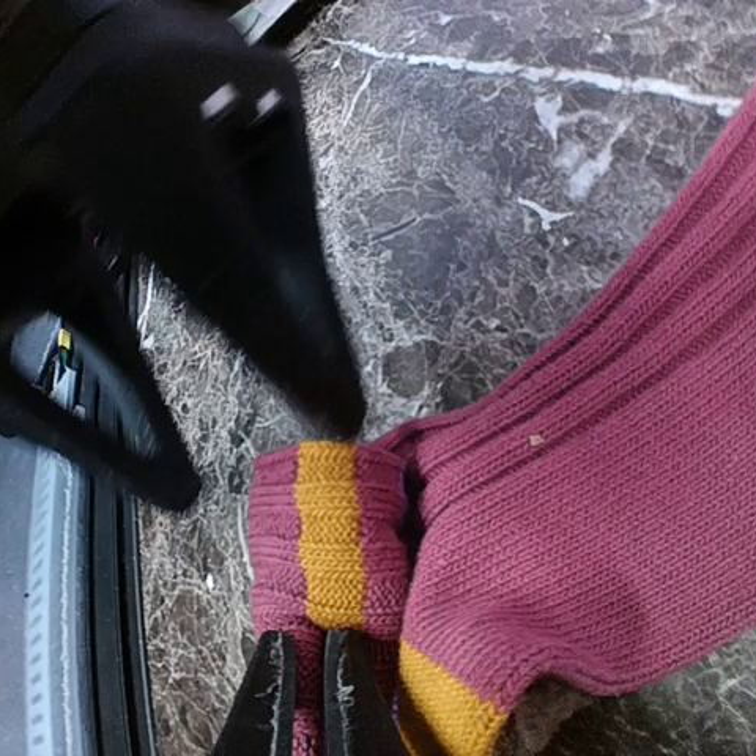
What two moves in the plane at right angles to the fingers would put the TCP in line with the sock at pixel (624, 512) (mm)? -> right: 50 mm, up: 35 mm
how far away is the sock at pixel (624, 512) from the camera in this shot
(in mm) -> 75 mm
